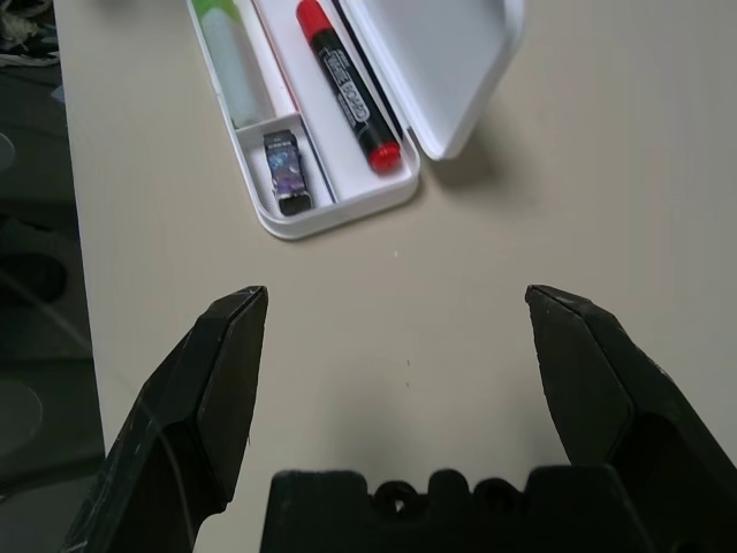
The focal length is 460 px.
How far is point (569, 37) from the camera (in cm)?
26.9
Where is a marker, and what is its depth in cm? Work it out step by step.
Location: (382, 150)
Edge pixels: (334, 92), (360, 77)
Size in pixels = sqrt((360 - 334)^2 + (92 - 77)^2) = 30 px
Real size ≈ 1.6 cm
Depth = focal length * real size / size in pixels = 460 * 1.6 / 30 = 24.5 cm
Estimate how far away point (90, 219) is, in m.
0.23
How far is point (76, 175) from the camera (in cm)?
23.9
